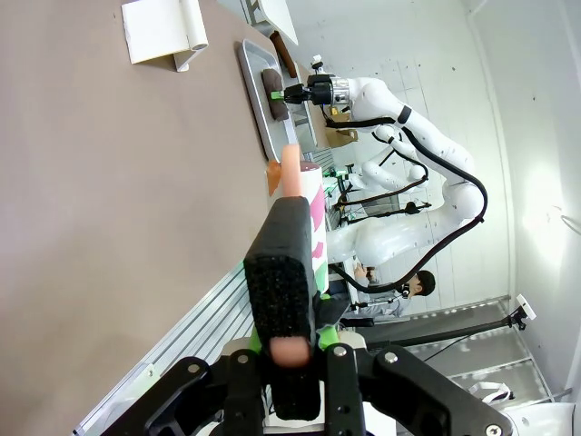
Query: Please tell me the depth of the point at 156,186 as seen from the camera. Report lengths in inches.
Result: 16.0 in.
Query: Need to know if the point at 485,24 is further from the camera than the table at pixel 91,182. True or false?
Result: True.
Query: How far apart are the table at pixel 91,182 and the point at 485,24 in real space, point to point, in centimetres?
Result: 410.5 cm.
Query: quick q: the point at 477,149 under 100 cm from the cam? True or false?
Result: False.
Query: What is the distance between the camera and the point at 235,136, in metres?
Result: 0.670 m.
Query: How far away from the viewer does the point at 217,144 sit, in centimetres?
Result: 58.6 cm.
